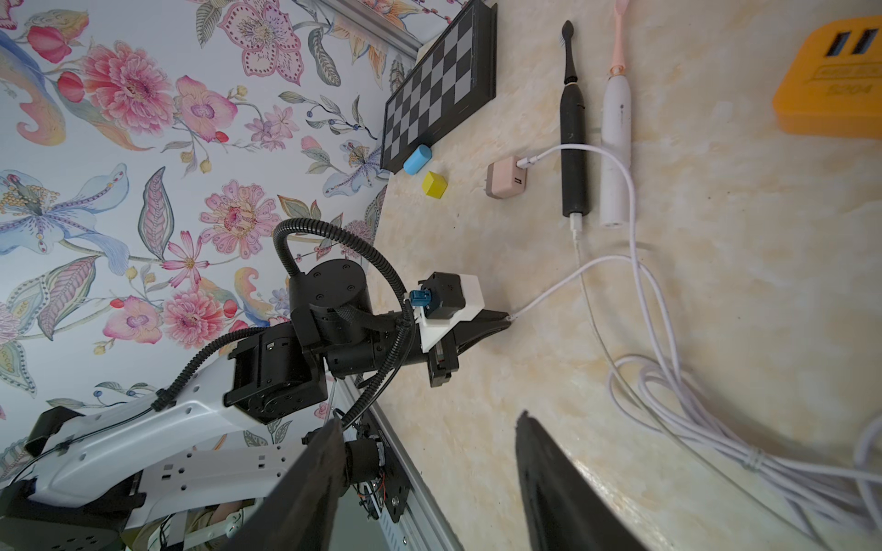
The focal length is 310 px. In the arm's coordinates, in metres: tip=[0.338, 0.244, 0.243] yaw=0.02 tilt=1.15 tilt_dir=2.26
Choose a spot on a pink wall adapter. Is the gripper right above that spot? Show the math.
Pink wall adapter: pixel (506, 177)
Where the gripper would land: (693, 407)
Error right in the picture ~ -0.125 m
Error up in the picture ~ 0.236 m
Picture right, in the arm's axes = (cos(yaw), sin(yaw)) = (cos(0.02), sin(0.02)) = (1.000, 0.020)
Picture up, in the arm's axes = (-sin(yaw), cos(yaw)) = (-0.020, 1.000)
Move = error right * picture right + error up * picture up = -0.125 * (1.000, 0.020) + 0.236 * (-0.020, 1.000) = (-0.130, 0.233) m
Goal = tip + move = (0.338, 0.244) + (-0.130, 0.233) = (0.208, 0.477) m
Distance to move = sqrt((-0.130)**2 + 0.233**2) = 0.267 m
Lined up (within 0.02 m)? 0.267 >= 0.02, so no
